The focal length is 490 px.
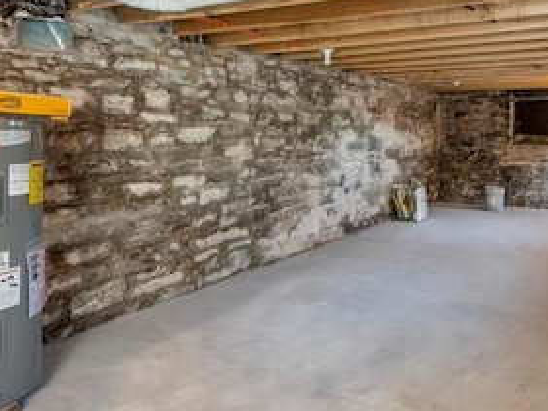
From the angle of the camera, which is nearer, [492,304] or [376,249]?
[492,304]

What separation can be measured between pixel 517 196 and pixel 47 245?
6420 millimetres

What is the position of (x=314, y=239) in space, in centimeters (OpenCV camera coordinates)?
(46, 33, 516)

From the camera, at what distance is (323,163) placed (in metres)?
5.17

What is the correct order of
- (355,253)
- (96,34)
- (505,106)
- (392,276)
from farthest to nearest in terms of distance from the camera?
(505,106) > (355,253) > (392,276) > (96,34)

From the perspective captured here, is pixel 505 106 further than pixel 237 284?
Yes

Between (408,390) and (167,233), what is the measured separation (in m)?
2.09

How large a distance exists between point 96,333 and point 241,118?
6.01 feet

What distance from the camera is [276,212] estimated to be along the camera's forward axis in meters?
4.68

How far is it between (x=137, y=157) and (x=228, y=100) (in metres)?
0.90

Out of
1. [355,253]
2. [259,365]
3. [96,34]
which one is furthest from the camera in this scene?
[355,253]

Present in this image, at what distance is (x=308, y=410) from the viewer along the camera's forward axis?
229 centimetres

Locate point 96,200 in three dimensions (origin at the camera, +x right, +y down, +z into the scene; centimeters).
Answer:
(-100, -7, 340)

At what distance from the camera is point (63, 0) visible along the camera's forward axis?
2920mm

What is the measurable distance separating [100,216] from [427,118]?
5.34m

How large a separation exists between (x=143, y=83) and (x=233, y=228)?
1360mm

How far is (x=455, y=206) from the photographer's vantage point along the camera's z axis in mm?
7306

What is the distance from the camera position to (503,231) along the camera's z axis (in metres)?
5.43

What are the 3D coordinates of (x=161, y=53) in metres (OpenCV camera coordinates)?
(-0.74, -1.08, 3.62)

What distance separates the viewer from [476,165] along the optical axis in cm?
754

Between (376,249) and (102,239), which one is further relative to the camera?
(376,249)

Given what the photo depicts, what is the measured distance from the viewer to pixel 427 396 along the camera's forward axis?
2269mm

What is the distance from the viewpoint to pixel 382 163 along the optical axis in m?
6.19
